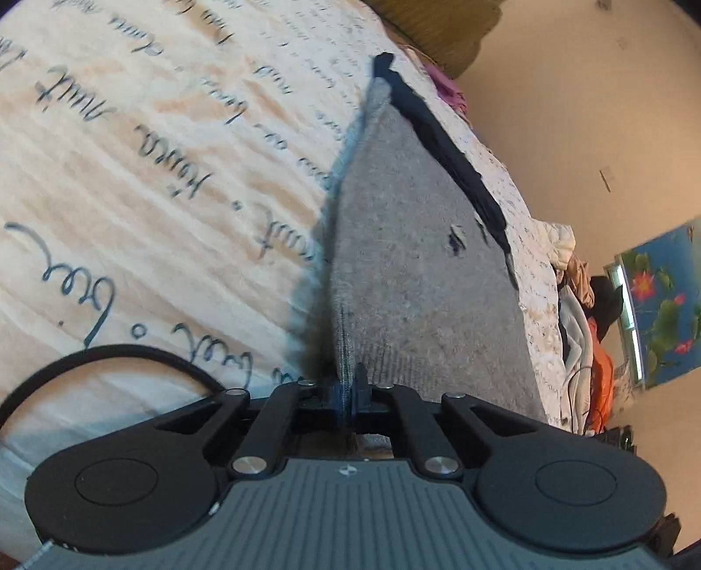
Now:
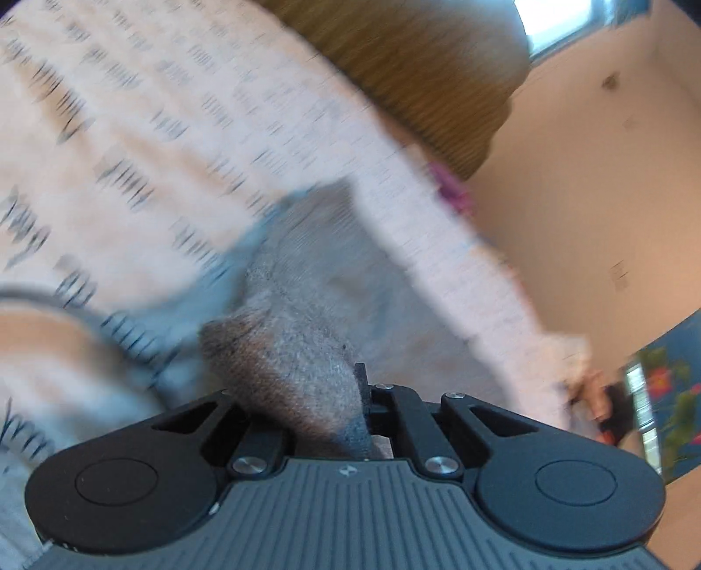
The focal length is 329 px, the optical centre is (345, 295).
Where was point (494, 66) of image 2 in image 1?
out of view
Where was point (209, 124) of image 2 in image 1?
[296, 37]
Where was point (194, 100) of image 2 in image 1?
[278, 17]
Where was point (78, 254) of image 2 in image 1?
[268, 119]
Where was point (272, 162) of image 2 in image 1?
[340, 66]
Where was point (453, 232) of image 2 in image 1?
[454, 124]
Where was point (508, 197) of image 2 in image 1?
[496, 96]
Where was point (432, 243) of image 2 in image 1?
hidden
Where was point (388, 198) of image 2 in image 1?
hidden
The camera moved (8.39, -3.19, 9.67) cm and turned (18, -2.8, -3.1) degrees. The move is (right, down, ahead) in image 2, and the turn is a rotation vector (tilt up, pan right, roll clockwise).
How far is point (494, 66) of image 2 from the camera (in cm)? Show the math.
Match in image 1: out of view, so can't triangulate
Depth by eye ~ 109.0 cm
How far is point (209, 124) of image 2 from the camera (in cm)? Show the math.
Match in image 1: (296, 37)
Lens distortion: too large to triangulate
Depth by eye ~ 21.8 cm
